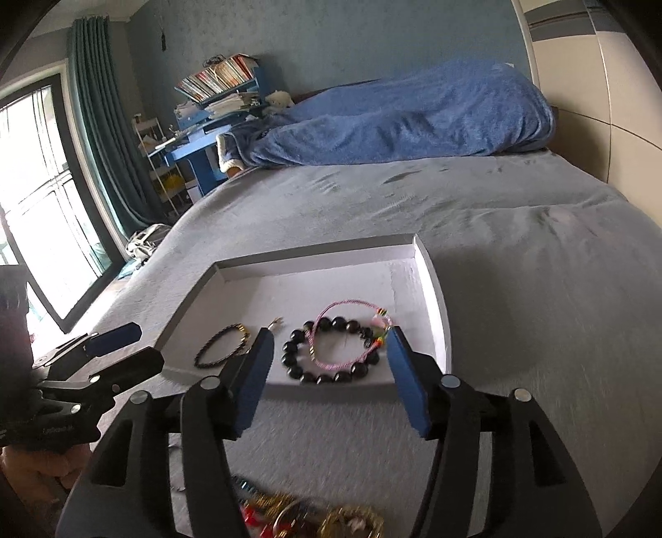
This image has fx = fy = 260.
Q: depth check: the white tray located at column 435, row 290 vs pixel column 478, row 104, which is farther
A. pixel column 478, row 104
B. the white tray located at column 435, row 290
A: A. pixel column 478, row 104
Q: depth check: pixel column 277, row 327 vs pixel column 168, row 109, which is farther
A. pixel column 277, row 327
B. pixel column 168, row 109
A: B. pixel column 168, row 109
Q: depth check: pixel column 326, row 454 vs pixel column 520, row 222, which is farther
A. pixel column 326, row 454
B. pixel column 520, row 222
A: B. pixel column 520, row 222
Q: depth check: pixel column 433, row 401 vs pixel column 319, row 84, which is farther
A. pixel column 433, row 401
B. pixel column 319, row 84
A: B. pixel column 319, row 84
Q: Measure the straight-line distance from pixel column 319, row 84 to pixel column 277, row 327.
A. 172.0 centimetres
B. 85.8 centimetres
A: A. 172.0 centimetres
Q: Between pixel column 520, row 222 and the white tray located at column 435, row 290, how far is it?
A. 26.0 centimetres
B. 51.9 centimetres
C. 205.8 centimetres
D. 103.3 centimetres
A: A. 26.0 centimetres
